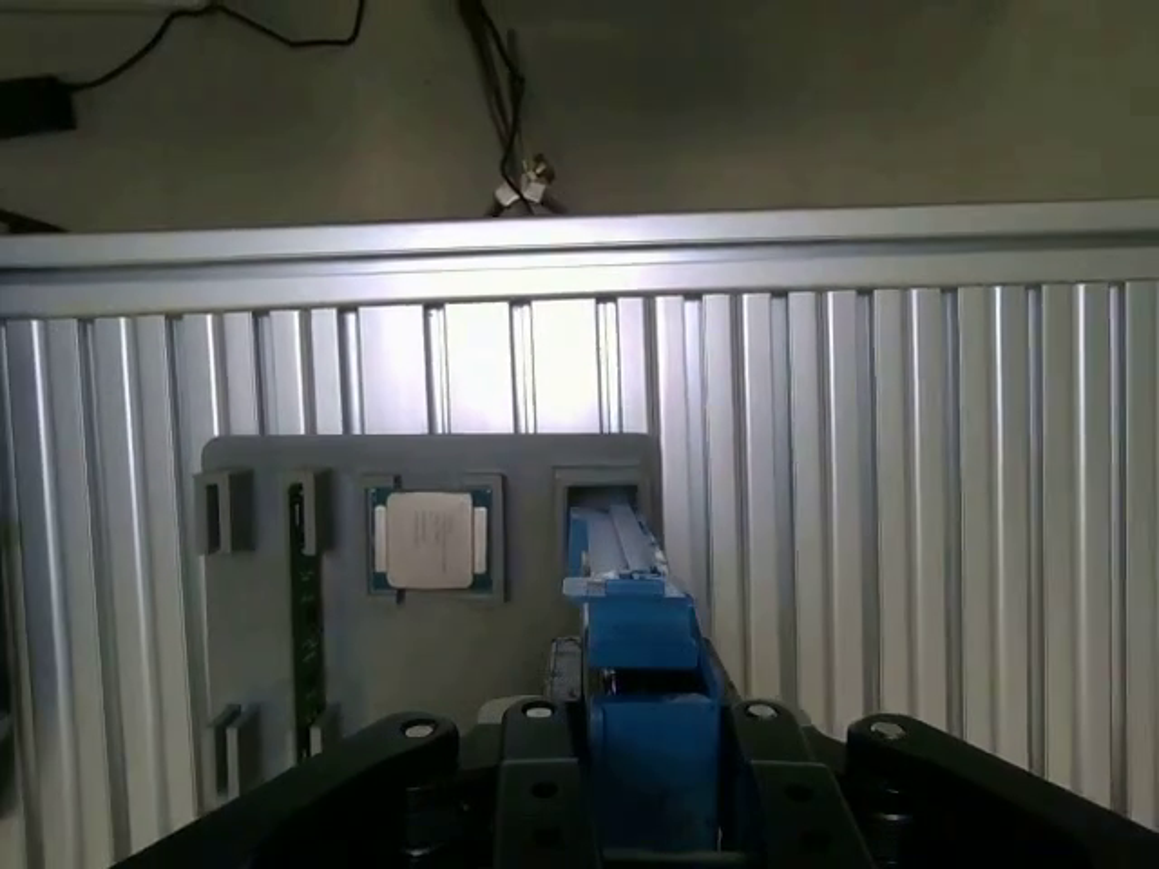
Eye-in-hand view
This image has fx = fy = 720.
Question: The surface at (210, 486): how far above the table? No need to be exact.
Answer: 3 cm

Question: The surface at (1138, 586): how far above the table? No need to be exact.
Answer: 0 cm

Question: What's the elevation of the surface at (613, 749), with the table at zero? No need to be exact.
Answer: 22 cm

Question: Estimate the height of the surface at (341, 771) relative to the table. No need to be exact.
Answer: 24 cm

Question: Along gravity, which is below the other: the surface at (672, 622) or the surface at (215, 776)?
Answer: The surface at (215, 776)

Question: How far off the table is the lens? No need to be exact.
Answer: 33 cm

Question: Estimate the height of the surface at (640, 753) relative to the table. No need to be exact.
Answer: 22 cm

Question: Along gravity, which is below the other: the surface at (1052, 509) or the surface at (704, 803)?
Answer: The surface at (1052, 509)

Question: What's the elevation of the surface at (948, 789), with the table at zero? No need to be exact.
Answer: 24 cm

